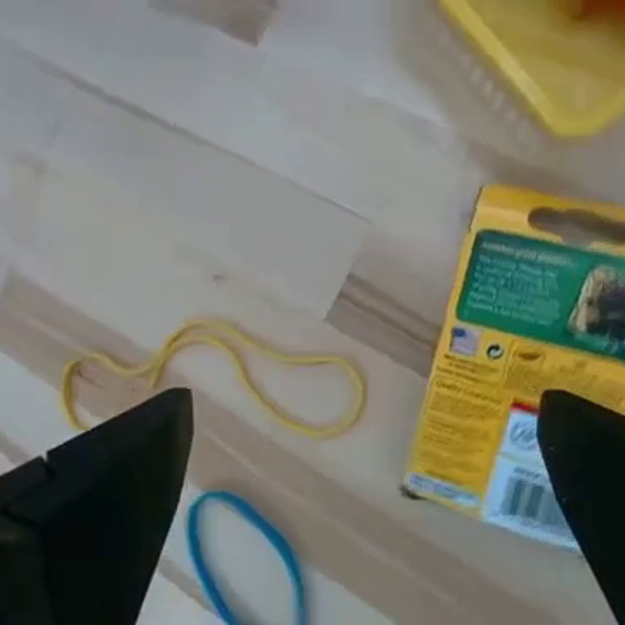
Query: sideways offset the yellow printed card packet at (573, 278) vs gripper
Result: right 7.5 cm
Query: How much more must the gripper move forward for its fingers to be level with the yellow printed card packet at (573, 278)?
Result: 8.1 cm
